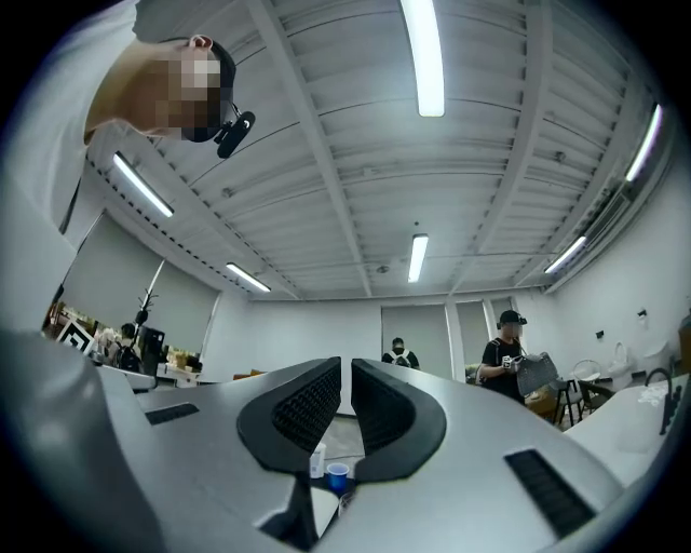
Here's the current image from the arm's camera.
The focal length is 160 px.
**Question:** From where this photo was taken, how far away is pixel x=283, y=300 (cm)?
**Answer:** Roughly 459.5 centimeters.

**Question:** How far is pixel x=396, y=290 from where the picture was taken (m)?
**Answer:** Roughly 3.702 meters.

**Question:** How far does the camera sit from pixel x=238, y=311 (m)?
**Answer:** Roughly 4.342 meters.

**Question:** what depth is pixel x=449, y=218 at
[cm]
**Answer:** Roughly 188.0 centimeters.

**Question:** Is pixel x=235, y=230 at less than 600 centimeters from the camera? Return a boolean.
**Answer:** True

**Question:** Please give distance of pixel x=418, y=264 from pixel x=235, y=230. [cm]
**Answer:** Roughly 293.6 centimeters.

